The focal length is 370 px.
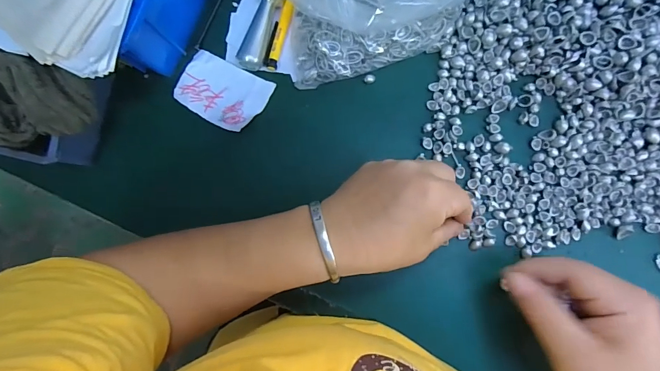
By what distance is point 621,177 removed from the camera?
294 mm

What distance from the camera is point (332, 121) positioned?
1.051 feet

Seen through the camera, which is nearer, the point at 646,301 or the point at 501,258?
the point at 646,301

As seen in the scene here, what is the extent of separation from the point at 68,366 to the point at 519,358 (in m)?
0.305

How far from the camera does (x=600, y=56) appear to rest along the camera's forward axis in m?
0.289

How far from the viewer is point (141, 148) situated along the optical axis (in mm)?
320

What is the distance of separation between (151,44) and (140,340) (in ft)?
0.692

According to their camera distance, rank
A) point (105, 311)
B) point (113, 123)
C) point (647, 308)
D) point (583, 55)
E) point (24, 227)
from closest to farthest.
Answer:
point (105, 311) < point (647, 308) < point (583, 55) < point (113, 123) < point (24, 227)

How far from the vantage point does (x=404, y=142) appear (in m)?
0.310

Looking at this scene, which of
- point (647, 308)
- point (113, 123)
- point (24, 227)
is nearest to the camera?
point (647, 308)

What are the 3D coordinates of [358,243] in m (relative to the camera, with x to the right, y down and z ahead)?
(0.018, 0.036, 0.229)

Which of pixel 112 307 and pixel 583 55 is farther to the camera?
pixel 583 55

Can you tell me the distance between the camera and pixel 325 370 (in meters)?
0.178

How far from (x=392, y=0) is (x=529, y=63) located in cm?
12.5

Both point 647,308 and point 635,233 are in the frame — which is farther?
point 635,233

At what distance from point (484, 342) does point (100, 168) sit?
1.158 feet

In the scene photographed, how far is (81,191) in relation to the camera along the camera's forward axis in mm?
317

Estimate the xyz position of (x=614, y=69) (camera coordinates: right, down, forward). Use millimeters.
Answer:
(224, -91, 290)

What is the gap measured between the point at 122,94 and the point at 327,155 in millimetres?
189

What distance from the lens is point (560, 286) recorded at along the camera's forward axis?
0.240 m

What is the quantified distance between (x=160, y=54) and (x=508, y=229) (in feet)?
1.022

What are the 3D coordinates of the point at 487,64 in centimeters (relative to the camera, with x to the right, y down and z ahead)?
(12.9, -9.9, 30.2)

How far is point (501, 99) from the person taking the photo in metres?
0.303
